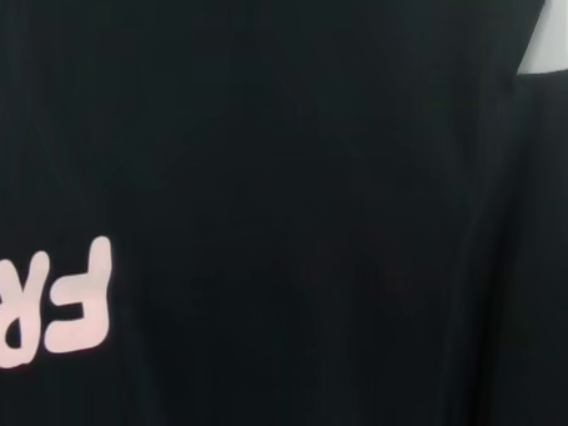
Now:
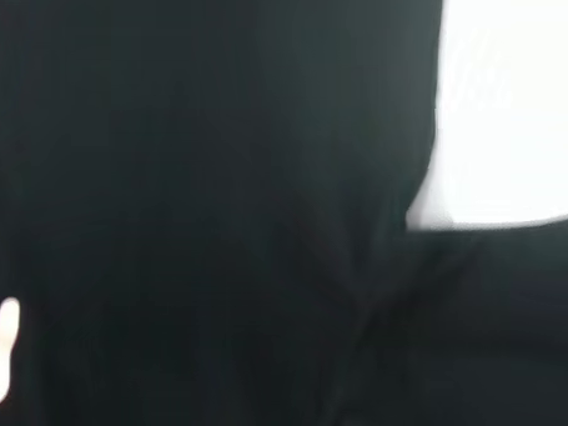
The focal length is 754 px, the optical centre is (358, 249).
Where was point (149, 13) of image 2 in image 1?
out of view
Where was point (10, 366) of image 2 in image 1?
[108, 304]
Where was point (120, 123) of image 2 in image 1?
[188, 41]
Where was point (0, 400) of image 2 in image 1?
[101, 339]
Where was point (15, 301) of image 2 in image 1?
[105, 240]
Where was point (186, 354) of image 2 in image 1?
[284, 276]
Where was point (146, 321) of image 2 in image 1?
[239, 246]
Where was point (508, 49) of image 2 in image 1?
out of view
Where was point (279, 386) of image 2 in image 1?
[387, 301]
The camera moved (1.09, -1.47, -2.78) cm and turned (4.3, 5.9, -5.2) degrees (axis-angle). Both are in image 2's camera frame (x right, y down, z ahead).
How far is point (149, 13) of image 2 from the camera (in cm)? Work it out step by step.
In image 1: out of view, so can't triangulate
Depth by eye ≈ 38.1 cm
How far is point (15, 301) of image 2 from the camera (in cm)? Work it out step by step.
In image 1: (105, 240)
Lens distortion: small
Corrected for the turn = (105, 240) rotated by (-4.3, -5.9, 5.2) degrees = (14, 270)
Shift in y = 270 − 301 = -31 px
Pixels from centre = 270 − 249 = 21 px
Depth = (focal length × move down − pixels from centre × move ahead) / shift = (754 × (-1.47) − 21 × (-2.78)) / (-31) = (-1108.38 − (-58.38)) / (-31) = -1050 / (-31) = 33.9 cm
